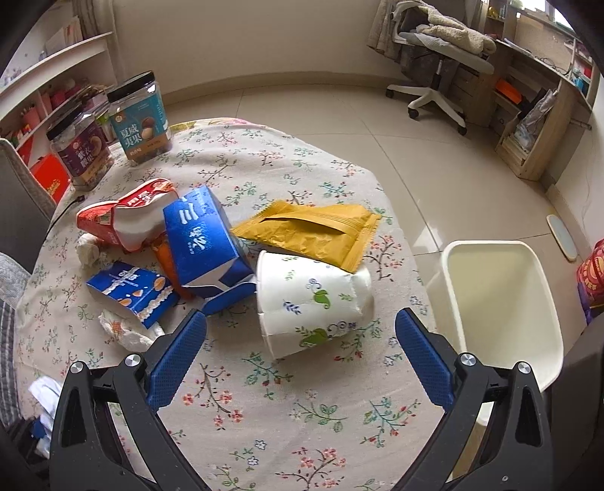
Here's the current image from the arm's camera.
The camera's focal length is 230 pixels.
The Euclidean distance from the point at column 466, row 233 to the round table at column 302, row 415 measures 68.7 cm.
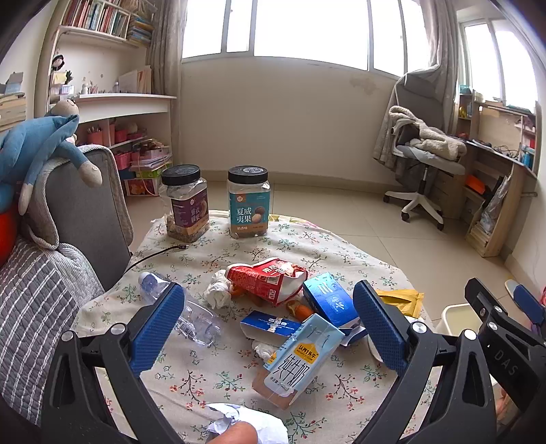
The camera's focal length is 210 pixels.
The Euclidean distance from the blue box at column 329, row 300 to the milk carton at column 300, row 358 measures 11.9 cm.
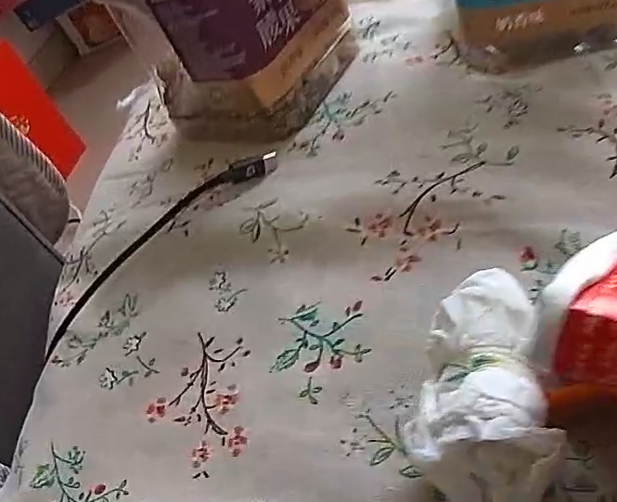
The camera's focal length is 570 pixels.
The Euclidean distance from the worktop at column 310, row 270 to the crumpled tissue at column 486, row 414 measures 11.4 cm.
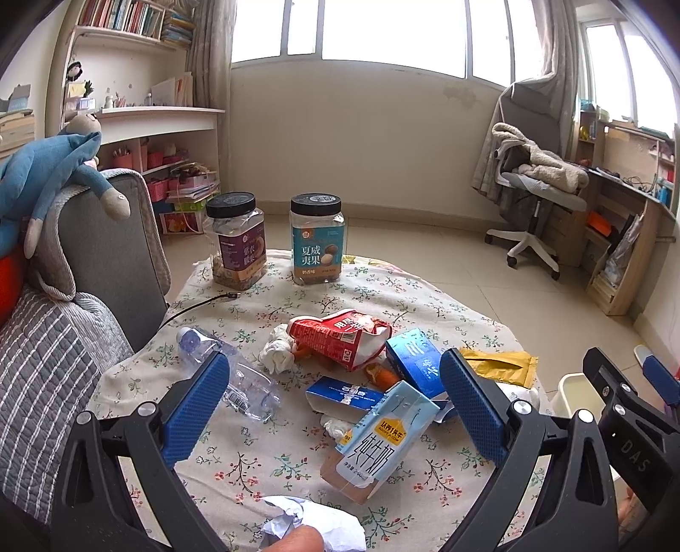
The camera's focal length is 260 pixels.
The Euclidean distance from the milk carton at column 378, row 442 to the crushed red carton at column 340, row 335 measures 12.6 cm.
